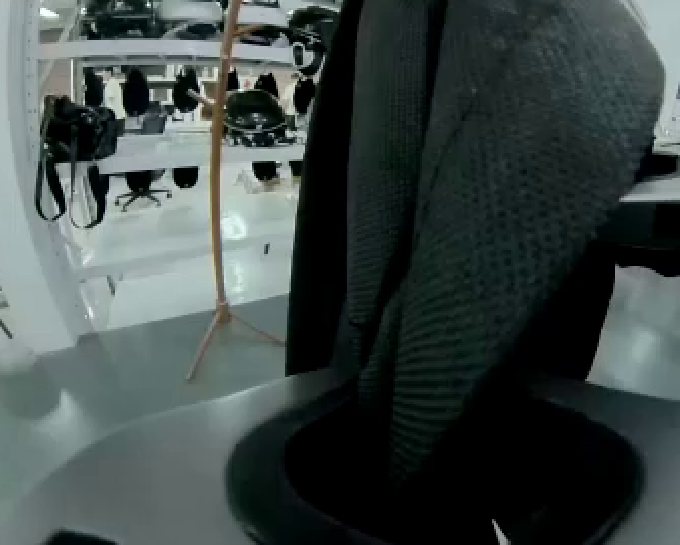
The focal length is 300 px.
1. Does the spot at pixel (178, 180) sit beyond the 0.79 m mark from the camera? Write 1 for yes and 0 for no.
1
2. From where the camera sits, does the spot at pixel (279, 83) lie nearer than the spot at pixel (184, 9)? Write 1 for yes and 0 for no.
0
3. What's the distance from my viewpoint to the spot at pixel (664, 57)? (Unit: metres) Tell me briefly.
The camera is 1.63 m from the spot at pixel (664, 57).
4. From this vantage point, how far off is the spot at pixel (640, 376)? (Unit: metres) Tell me briefly.
The spot at pixel (640, 376) sits about 1.11 m away.
5. How far does the spot at pixel (241, 358) lie from the point of view of this shot? (Unit: metres) Tell me briefly.
Roughly 1.26 m from the viewpoint.
6. What's the depth to the spot at pixel (241, 243)? (Unit: metres) Tell me briefly.
About 1.47 m from the camera.
